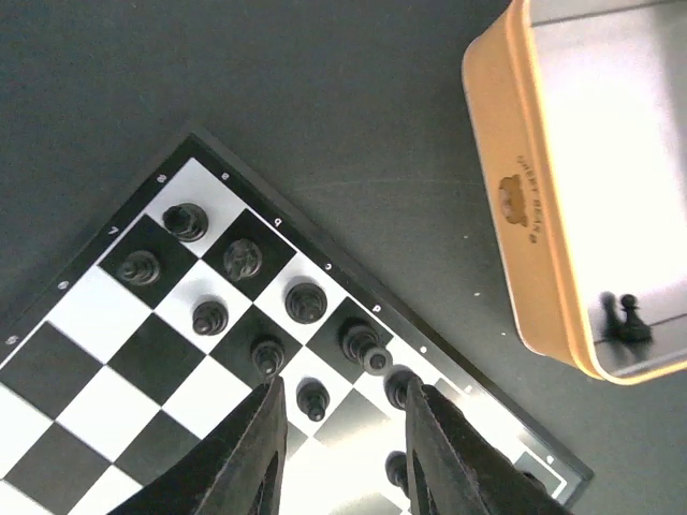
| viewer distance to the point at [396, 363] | 20.7 centimeters |
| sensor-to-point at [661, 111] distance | 24.4 centimeters |
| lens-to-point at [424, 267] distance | 22.5 centimeters |
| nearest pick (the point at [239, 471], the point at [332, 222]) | the point at [239, 471] |
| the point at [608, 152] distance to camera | 23.9 centimeters |
